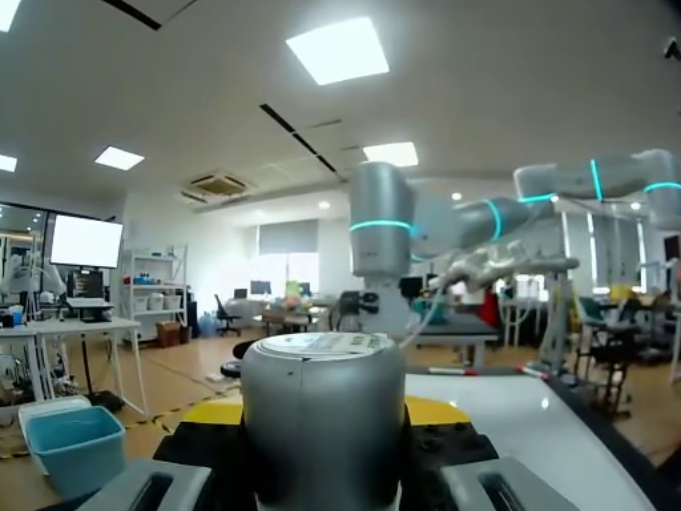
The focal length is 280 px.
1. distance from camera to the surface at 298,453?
2.4 in.
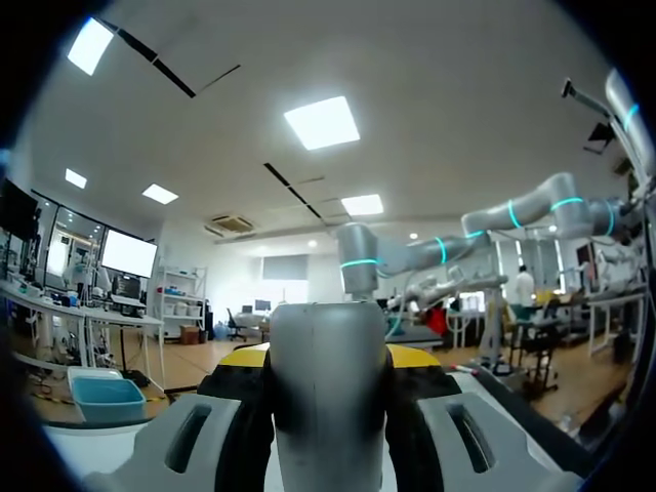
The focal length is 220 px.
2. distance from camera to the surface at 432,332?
69.6 in.
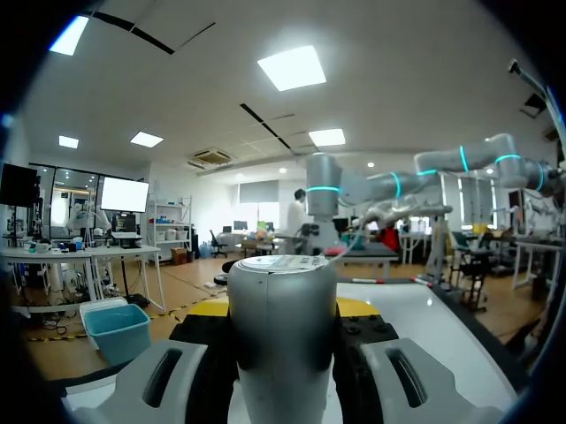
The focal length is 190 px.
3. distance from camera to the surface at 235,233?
210.6 in.
